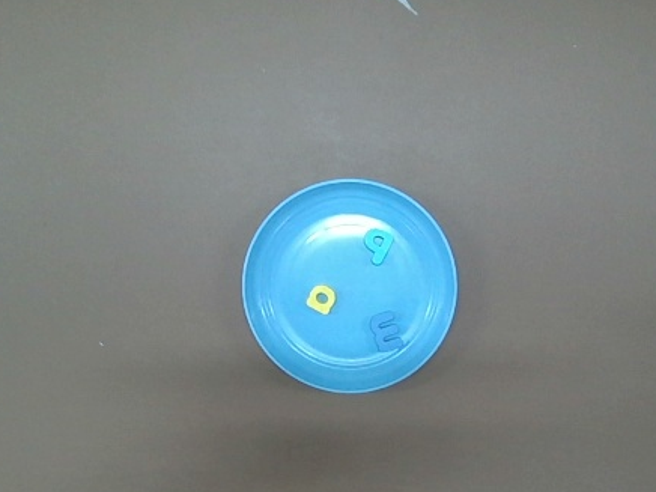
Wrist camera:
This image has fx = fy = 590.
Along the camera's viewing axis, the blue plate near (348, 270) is 55.7 centimeters out.
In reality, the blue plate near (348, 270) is 19.9 centimeters wide.
